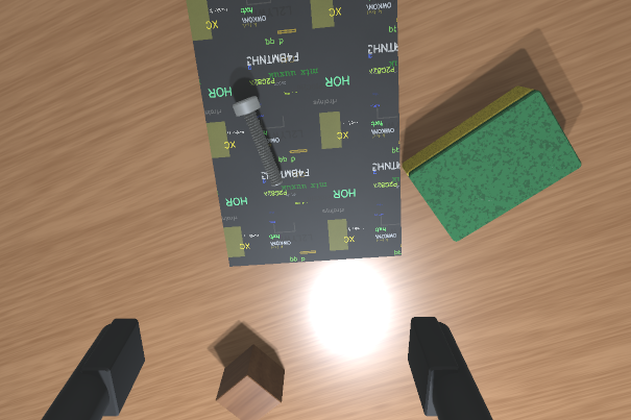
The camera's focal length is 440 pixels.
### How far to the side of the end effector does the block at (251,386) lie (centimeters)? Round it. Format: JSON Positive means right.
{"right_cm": -4}

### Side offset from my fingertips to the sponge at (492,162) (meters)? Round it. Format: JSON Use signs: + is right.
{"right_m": 0.14}

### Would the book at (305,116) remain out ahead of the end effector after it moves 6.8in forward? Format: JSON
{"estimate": true}

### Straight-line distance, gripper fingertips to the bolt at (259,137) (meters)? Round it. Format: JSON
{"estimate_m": 0.22}

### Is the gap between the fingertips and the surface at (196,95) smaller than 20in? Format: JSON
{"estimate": true}

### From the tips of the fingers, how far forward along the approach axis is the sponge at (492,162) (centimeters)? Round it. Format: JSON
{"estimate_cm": 20}

